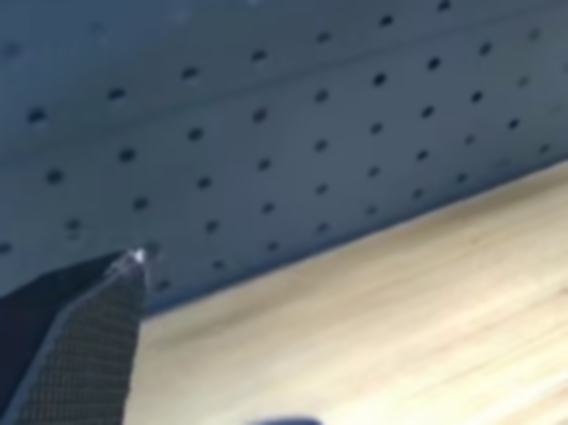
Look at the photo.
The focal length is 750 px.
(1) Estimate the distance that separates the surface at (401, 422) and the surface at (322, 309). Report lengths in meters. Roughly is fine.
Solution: 0.06
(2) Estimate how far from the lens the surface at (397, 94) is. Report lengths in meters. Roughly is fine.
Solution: 0.29
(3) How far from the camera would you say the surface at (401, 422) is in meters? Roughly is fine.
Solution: 0.28
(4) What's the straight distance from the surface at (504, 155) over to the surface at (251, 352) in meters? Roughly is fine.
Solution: 0.15
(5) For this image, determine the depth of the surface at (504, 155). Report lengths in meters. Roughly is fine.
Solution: 0.34
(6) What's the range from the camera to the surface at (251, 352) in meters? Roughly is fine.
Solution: 0.30
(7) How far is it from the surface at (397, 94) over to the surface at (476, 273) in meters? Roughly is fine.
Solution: 0.09
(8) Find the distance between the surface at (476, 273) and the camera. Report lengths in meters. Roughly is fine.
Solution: 0.32
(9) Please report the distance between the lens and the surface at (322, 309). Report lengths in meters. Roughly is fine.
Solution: 0.31
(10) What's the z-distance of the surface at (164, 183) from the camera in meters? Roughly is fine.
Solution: 0.28
